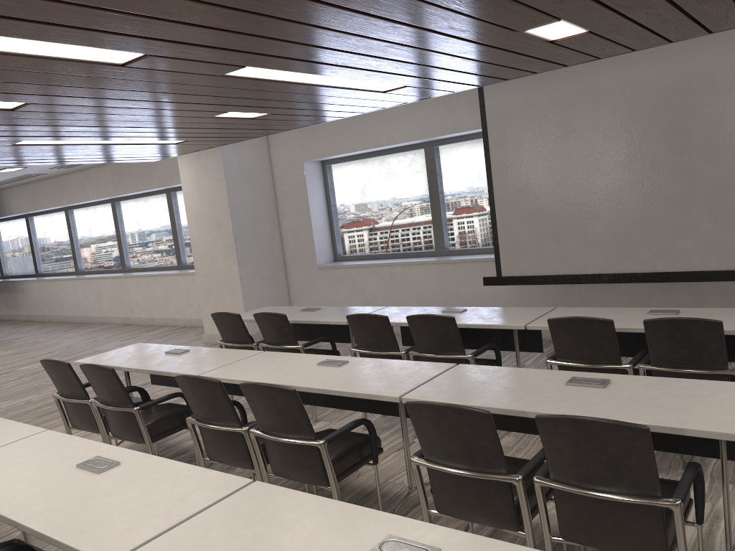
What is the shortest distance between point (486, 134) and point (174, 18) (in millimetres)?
4389

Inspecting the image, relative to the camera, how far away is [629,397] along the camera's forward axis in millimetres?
2654

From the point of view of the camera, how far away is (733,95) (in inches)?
195

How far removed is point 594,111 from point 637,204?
35.5 inches

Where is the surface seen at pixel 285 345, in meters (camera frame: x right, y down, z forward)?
(-0.67, 0.57, 5.17)

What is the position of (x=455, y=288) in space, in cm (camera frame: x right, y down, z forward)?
(103, 14, 748)

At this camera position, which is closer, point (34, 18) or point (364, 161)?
point (34, 18)

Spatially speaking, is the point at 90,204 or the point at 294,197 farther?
the point at 90,204

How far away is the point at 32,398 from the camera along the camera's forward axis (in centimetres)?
711

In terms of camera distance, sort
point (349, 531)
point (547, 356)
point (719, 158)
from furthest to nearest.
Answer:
point (547, 356) > point (719, 158) > point (349, 531)

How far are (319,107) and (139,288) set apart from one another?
7642 mm

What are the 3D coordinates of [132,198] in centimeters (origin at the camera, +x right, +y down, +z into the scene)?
(-431, -142, 1167)

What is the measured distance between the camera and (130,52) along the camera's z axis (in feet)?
8.88

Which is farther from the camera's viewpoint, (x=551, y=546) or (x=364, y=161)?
(x=364, y=161)

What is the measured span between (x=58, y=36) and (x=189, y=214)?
21.6 ft

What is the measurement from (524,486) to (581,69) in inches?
171

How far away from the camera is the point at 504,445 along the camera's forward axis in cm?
426

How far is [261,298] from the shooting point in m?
8.71

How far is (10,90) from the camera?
3074mm

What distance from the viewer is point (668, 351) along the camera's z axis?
134 inches

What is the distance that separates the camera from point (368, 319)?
4505 mm

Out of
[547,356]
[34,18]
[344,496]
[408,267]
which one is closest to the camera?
[34,18]

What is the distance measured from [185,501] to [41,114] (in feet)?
8.79
